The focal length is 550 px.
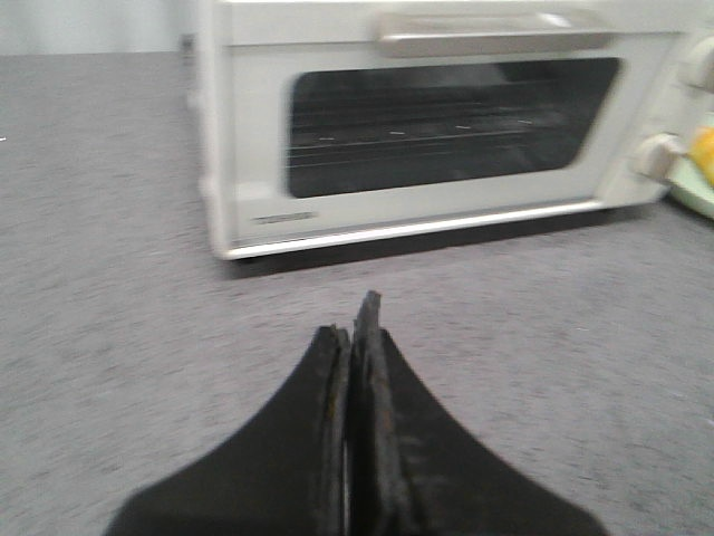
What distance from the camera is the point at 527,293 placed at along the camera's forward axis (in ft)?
1.316

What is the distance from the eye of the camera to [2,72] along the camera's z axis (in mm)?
575

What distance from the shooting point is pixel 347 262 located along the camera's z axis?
40.8cm

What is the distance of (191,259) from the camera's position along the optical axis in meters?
0.397

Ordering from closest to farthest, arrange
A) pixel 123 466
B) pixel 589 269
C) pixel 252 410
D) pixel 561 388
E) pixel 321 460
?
1. pixel 321 460
2. pixel 123 466
3. pixel 252 410
4. pixel 561 388
5. pixel 589 269

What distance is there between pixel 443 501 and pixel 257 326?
307 millimetres

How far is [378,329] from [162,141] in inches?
17.52

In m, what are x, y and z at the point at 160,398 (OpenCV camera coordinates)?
(-0.113, 0.088, 0.314)

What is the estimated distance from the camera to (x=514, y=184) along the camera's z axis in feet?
1.314

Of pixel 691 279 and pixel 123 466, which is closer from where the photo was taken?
pixel 123 466

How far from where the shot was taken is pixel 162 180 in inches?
18.24

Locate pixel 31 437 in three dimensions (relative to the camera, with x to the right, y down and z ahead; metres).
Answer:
(-0.172, 0.102, 0.291)

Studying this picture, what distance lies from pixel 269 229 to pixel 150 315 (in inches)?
3.73

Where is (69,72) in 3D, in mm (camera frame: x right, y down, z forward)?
(-306, -182, 586)

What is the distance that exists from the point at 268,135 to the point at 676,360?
30.2 cm

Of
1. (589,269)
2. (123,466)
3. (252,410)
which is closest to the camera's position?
(123,466)

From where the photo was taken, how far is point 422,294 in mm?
391

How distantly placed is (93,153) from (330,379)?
46.0cm

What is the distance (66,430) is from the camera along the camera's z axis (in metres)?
0.295

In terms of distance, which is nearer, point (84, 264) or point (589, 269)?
point (84, 264)

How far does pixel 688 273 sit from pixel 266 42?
0.367 metres

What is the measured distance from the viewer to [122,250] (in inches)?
15.65

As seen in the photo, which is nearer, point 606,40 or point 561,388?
point 606,40
